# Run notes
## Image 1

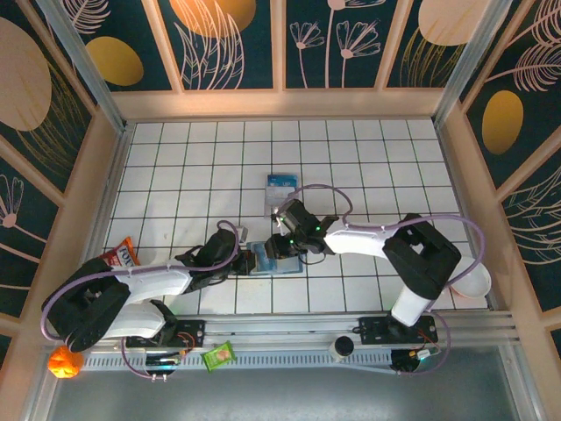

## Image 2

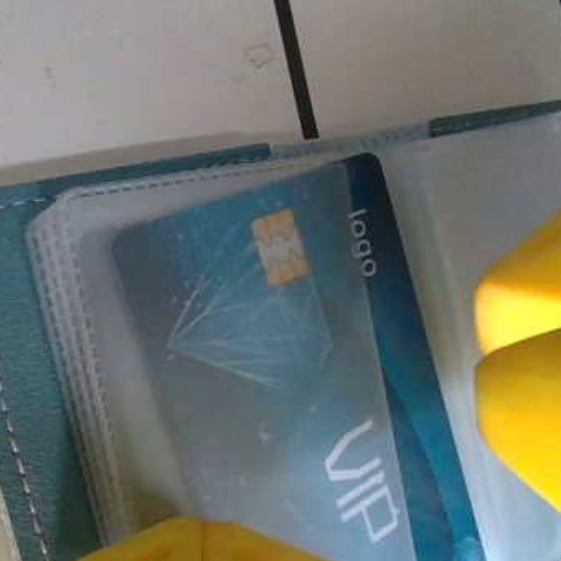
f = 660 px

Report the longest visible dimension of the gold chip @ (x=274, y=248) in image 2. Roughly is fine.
The actual length of the gold chip @ (x=274, y=248) in image 2 is close to 1cm.
